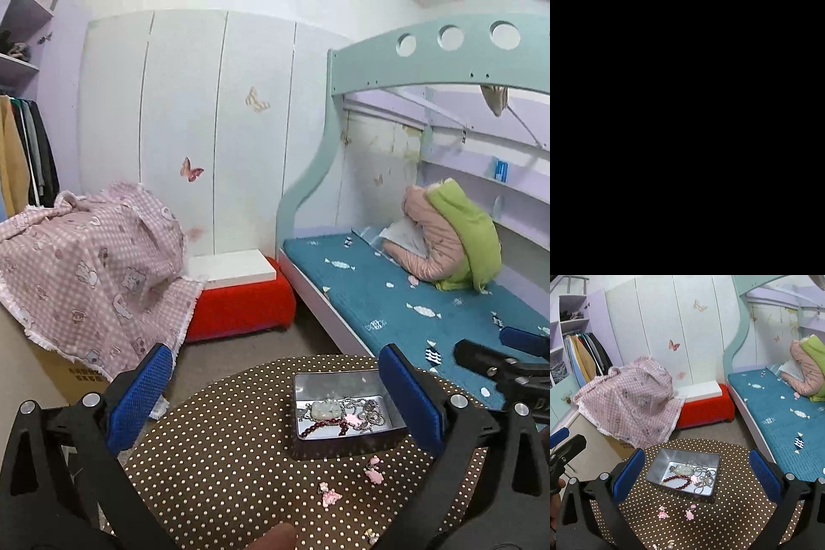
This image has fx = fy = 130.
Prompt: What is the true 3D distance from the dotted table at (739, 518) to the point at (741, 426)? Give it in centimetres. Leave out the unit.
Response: 123.4

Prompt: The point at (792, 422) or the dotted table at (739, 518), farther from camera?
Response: point at (792, 422)

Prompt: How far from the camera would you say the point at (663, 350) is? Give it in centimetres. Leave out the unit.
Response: 127.6

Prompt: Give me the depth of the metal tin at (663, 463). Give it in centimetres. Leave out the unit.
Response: 31.1

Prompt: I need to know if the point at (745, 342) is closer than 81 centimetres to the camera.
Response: No

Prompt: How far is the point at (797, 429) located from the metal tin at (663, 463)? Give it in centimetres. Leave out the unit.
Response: 79.3

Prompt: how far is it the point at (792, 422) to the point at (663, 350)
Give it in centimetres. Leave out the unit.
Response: 134.3

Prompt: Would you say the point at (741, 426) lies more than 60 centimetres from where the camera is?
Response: Yes

